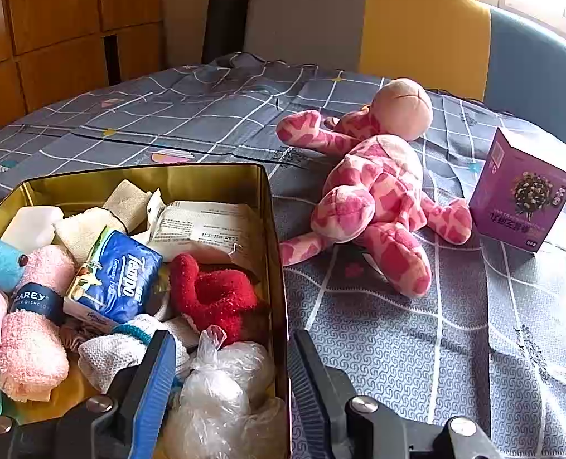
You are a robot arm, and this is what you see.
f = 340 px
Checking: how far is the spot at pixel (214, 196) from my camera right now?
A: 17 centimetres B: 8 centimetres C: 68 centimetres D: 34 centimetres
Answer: D
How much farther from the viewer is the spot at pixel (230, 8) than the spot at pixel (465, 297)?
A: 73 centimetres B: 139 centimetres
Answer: A
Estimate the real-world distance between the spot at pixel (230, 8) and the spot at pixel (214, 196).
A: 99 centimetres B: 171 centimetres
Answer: A
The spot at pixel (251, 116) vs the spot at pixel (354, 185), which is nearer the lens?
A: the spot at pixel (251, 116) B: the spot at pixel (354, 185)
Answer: B
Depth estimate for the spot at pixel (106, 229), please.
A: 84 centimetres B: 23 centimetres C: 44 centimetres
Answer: B
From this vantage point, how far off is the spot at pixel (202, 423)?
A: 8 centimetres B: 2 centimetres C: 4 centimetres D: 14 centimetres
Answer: D
